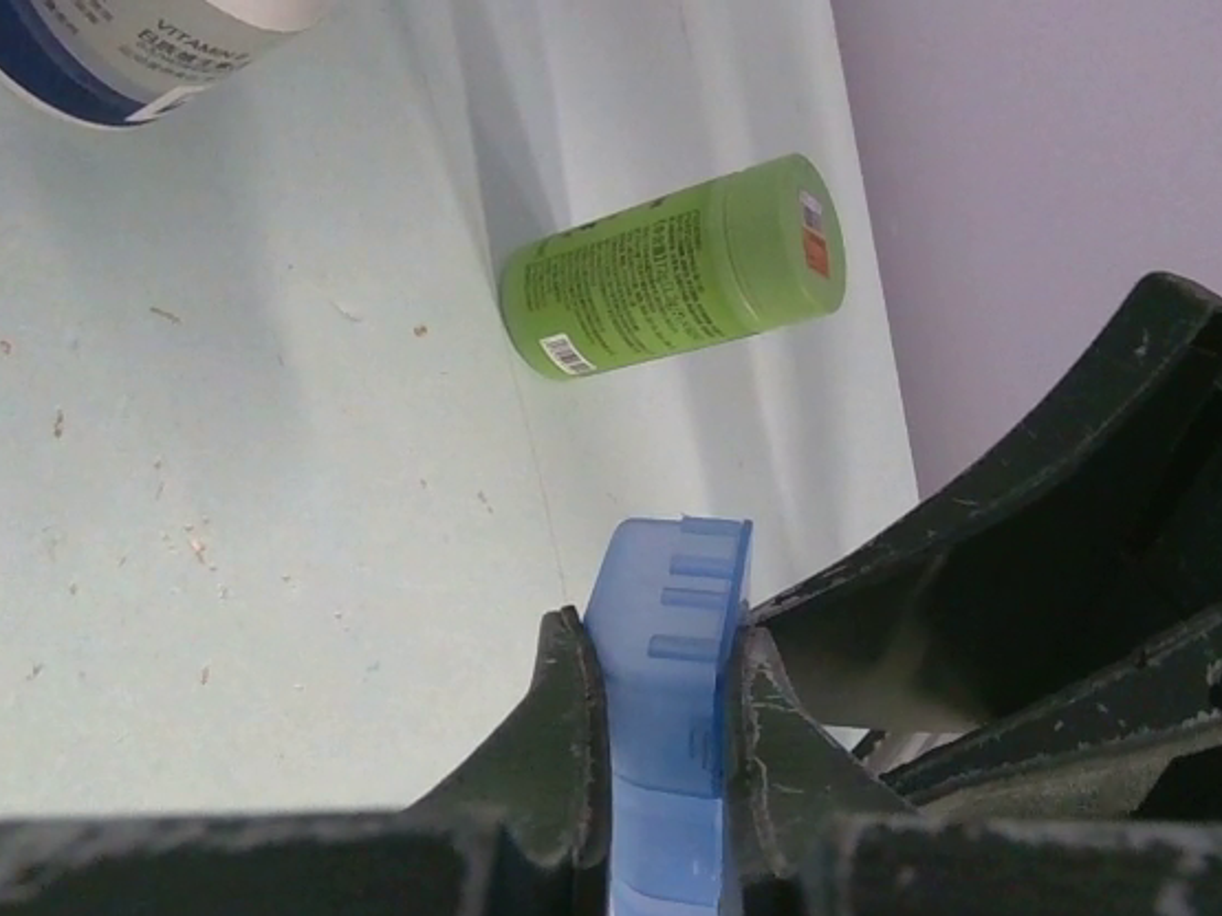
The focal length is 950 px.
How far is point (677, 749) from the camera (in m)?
0.112
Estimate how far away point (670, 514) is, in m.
0.401
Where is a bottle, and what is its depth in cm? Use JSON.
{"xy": [707, 265], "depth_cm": 28.3}
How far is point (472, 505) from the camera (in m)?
0.300
